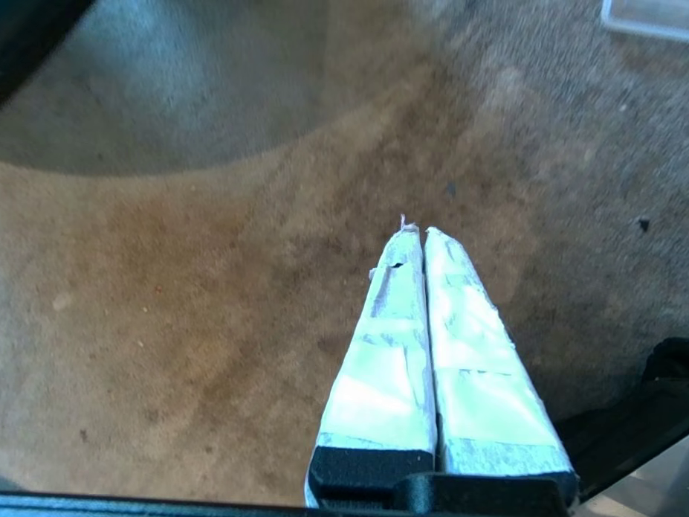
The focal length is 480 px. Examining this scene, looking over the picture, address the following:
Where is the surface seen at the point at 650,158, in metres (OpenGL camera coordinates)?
(0.359, 0.118, -0.542)

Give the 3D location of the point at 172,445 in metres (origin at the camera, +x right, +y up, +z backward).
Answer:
(-0.226, -0.247, -0.641)

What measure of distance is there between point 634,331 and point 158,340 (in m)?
0.594

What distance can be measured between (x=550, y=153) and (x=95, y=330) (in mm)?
603

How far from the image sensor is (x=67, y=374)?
0.641m

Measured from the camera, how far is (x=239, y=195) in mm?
591

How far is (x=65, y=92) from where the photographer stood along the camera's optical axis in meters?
0.601

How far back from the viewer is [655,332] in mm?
563

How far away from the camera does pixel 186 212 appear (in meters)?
0.600

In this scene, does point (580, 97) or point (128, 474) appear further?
point (128, 474)

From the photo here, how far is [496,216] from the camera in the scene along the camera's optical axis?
56.6 centimetres

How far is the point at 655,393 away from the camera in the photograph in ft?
1.221

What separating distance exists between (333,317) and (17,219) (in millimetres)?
412

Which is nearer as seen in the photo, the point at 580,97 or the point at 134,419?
the point at 580,97

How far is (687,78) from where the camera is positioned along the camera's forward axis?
53.0 centimetres

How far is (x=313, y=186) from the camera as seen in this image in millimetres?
582

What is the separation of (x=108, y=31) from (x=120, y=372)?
41.7 centimetres

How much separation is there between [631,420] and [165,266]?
0.527m

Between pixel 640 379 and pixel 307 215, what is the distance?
45.9cm

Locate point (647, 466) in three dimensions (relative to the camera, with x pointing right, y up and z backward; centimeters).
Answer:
(21.8, -15.0, -32.8)
